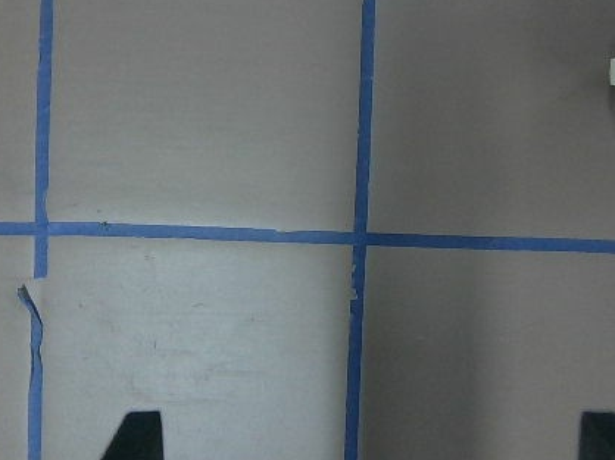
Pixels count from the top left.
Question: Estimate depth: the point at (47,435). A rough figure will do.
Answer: 21 in

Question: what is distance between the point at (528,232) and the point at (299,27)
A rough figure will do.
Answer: 9 in

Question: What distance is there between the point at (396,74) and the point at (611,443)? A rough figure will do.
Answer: 16 in

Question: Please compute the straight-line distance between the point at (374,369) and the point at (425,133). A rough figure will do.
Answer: 7 in

